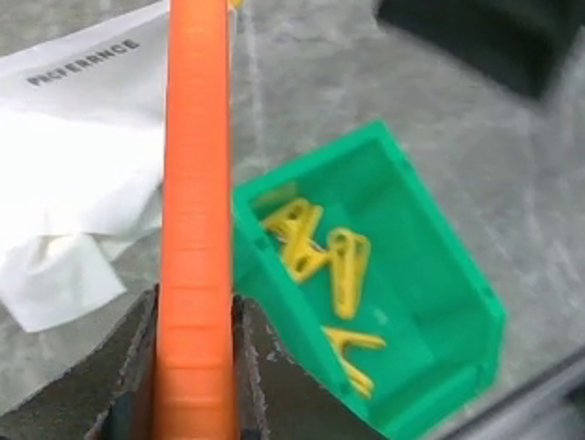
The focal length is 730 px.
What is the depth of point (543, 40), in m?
0.25
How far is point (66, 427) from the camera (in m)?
0.08
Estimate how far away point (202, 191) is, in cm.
12.3
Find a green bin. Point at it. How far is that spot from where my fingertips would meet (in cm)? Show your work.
Where the fingertips would meet: pixel (205, 311), depth ≈ 14.9 cm
Green bin: pixel (429, 302), depth ≈ 47.5 cm
Forward = object depth - fingertip depth = 47.5 - 14.9 = 32.6 cm
Right of the fingertips ≈ 13.3 cm
Down from the fingertips ≈ 3.3 cm
Straight-line distance = √(forward² + right² + down²) = √(32.6² + 13.3² + 3.3²) = 35.4 cm
